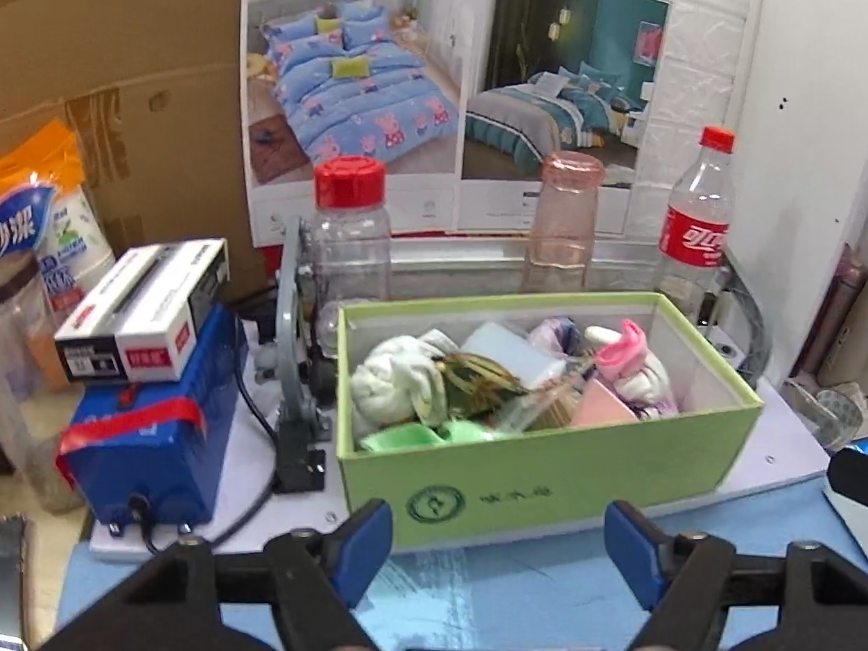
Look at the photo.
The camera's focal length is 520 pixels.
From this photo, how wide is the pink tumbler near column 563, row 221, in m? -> 0.05
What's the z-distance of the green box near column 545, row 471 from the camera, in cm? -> 31
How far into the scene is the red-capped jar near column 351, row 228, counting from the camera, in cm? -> 37
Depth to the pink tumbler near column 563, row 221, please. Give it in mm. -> 415
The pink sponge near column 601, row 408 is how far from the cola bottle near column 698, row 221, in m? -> 0.20
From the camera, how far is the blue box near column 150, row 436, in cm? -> 26
